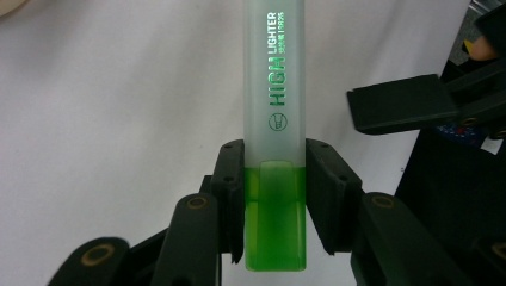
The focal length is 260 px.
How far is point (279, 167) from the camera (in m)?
0.083
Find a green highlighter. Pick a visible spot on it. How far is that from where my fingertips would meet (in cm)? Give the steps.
Where the fingertips would meet: pixel (275, 160), depth ≈ 11.4 cm
Green highlighter: pixel (275, 122), depth ≈ 8.5 cm
Ahead = object depth - fingertip depth = 8.5 - 11.4 = -2.9 cm
Right of the fingertips ≈ -0.2 cm
Down from the fingertips ≈ -1.4 cm
Total distance = √(ahead² + right² + down²) = √((-2.9)² + (-0.2)² + (-1.4)²) = 3.2 cm
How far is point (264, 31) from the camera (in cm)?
8.6
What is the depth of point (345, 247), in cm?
7.4
